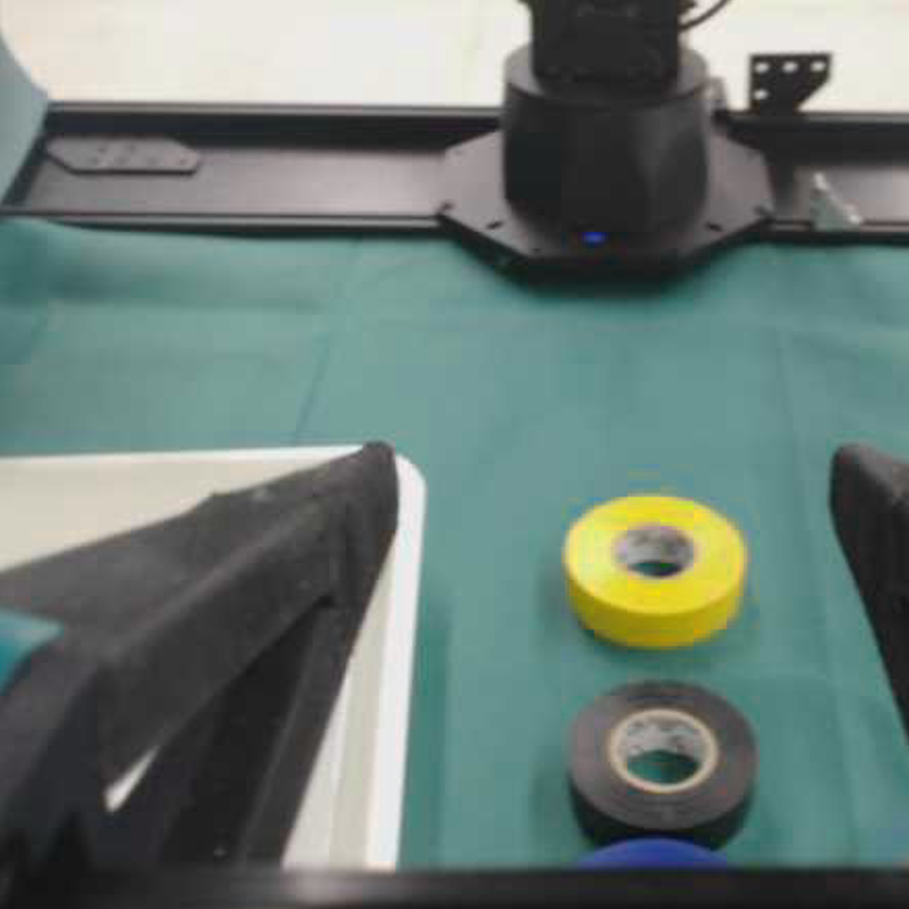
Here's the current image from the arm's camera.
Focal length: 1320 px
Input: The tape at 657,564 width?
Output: 7.2 cm wide.
